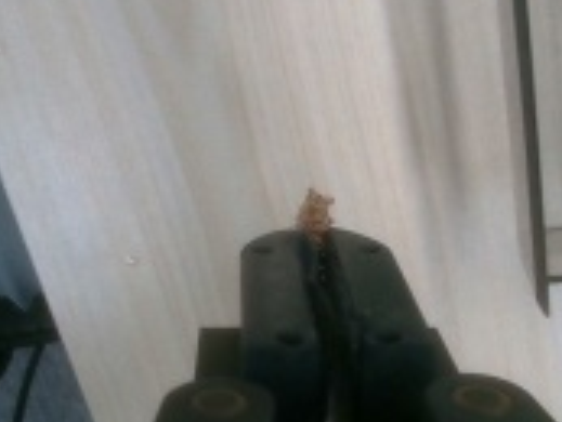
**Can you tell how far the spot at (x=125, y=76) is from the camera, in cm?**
18.7 centimeters

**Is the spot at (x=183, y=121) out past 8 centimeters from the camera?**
yes

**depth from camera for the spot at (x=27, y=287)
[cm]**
28.1 centimeters

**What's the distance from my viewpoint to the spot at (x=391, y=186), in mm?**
190 millimeters

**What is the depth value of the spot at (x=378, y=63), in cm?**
18.1 centimeters

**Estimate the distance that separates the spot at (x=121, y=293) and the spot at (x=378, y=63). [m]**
0.097 meters

